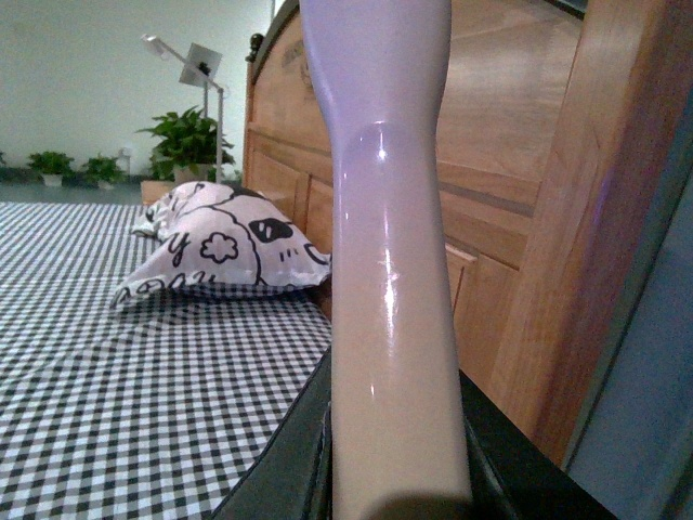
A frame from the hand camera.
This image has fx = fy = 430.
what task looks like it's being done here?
it's hard to tell, since no clear task is visible beyond the camera facing a bed.
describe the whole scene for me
a bed with a black and white checked cover sits next to a carved wooden headboard, with a white and black cartoon-print pillow on it. green potted plants and a pale wall are in the background. a smooth, shiny pale object stands upright in the foreground, blocking part of the headboard.
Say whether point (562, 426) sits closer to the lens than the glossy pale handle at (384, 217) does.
Nope.
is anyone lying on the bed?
no, nobody can be seen on the bed.
